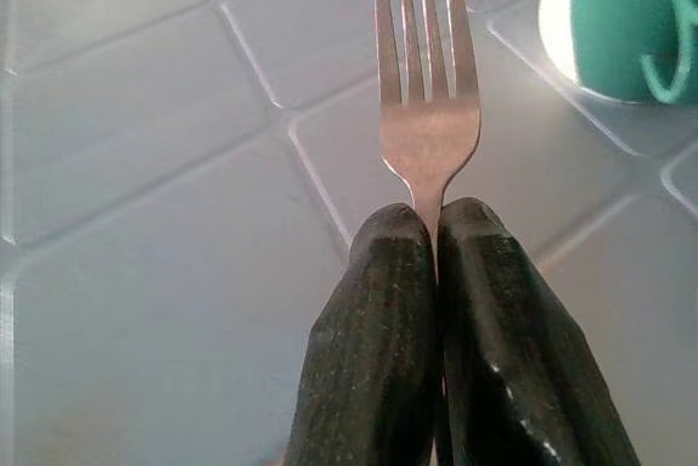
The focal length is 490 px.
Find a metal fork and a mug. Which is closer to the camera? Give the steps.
Metal fork: at (431, 134), depth ≈ 11.0 cm
Mug: at (652, 12), depth ≈ 14.5 cm
Compare the depths: 11.0 < 14.5
Closer: metal fork
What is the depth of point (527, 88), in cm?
19.9
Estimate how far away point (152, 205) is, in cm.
17.2
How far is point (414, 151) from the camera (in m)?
0.11
